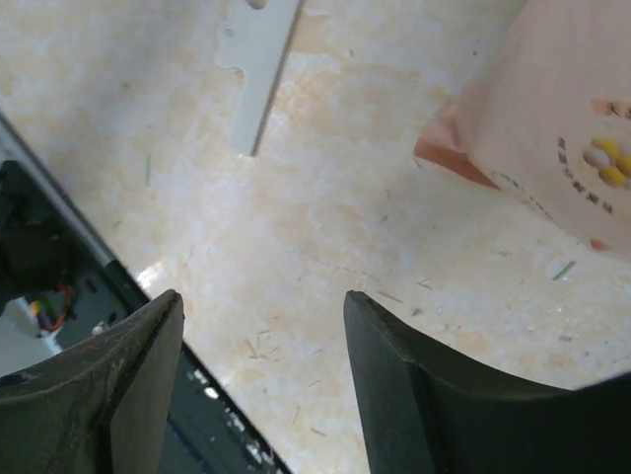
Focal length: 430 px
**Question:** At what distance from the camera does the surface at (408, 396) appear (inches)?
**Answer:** 3.5 in

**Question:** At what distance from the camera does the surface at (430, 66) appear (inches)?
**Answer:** 10.4 in

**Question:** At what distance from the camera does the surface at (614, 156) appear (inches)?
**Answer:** 4.7 in

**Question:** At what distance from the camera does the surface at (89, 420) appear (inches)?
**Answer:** 2.9 in

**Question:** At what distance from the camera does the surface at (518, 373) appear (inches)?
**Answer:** 10.8 in

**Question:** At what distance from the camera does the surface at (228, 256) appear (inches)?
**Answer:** 12.9 in

